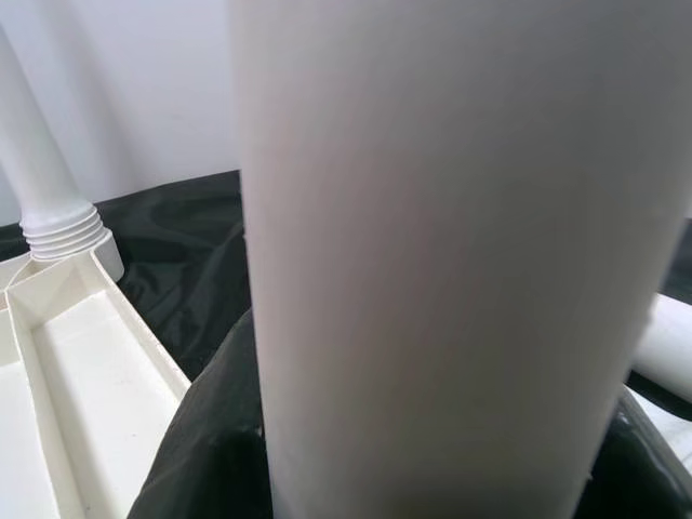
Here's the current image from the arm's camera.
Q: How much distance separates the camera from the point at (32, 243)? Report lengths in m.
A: About 0.352 metres.
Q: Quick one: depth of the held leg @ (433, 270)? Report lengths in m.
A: About 0.047 metres.
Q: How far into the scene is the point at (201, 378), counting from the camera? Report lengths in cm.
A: About 6.8 centimetres.
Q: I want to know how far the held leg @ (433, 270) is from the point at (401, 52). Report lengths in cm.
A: About 2.2 centimetres.
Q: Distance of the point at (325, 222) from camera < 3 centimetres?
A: No.
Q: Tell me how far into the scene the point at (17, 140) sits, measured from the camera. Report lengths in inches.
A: About 13.1 inches.
